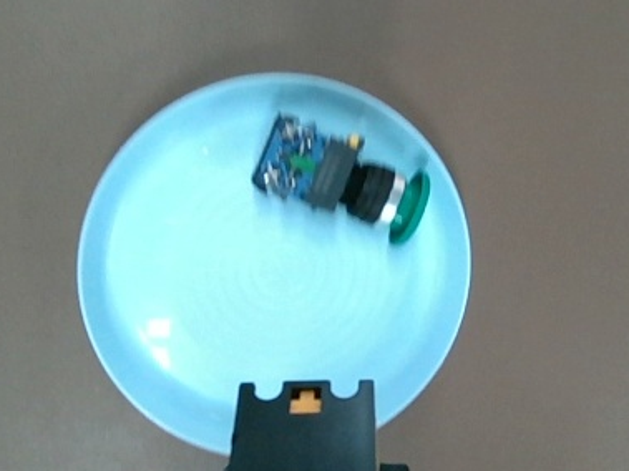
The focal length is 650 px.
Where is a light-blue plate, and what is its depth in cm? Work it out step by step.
Pixel: (216, 286)
Opposite edges: (80, 291), (466, 223)
Size in the image = √((466 − 80)² + (291 − 223)²) = 392 px
Physical size ≈ 18.2 cm
Depth = focal length × physical size / size in the image = 650 × 18.2 / 392 = 30.2 cm
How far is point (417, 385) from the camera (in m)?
0.330
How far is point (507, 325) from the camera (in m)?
0.352
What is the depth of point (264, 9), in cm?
29.4
